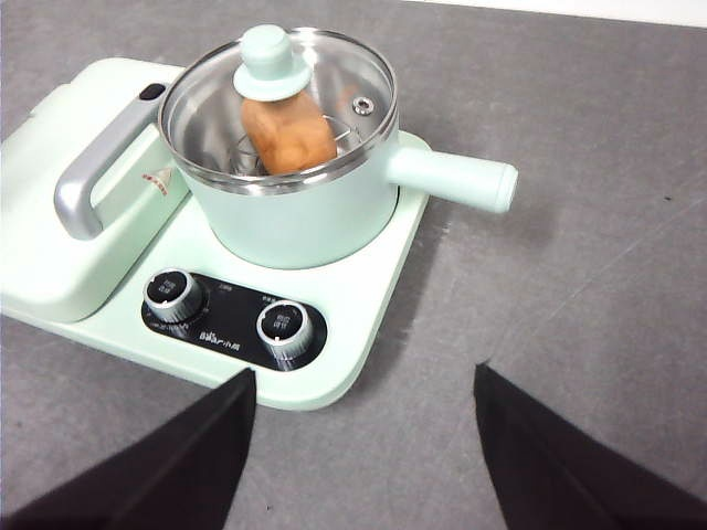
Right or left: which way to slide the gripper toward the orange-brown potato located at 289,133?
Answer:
left
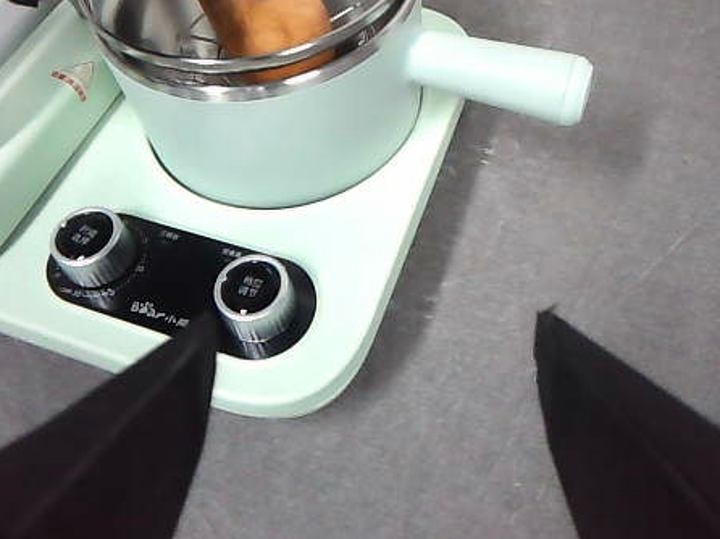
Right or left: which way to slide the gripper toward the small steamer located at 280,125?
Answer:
left
